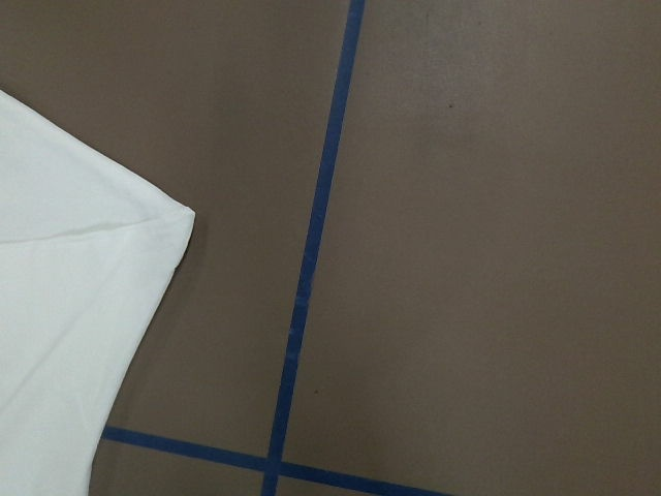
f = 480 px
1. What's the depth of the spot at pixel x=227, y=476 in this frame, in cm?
33.2 cm.
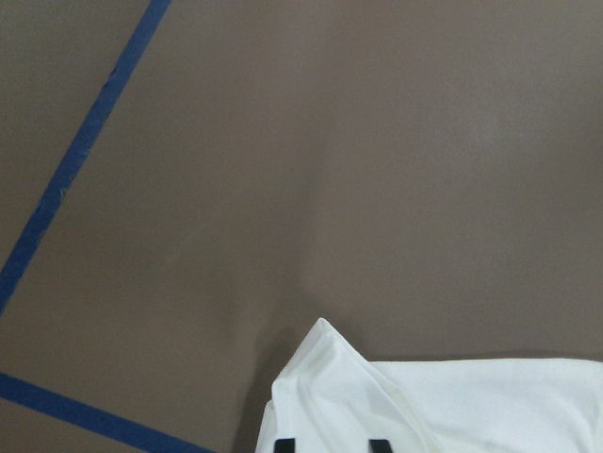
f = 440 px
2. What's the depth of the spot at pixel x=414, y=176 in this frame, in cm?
25.0 cm.
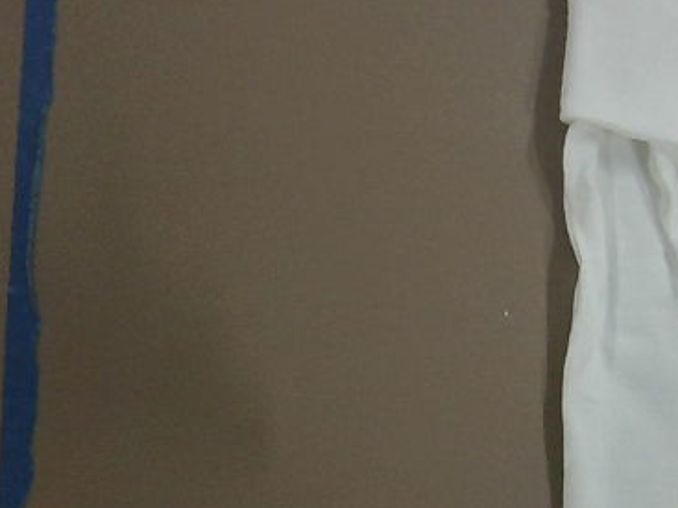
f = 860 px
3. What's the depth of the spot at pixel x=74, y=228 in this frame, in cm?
27.1 cm.
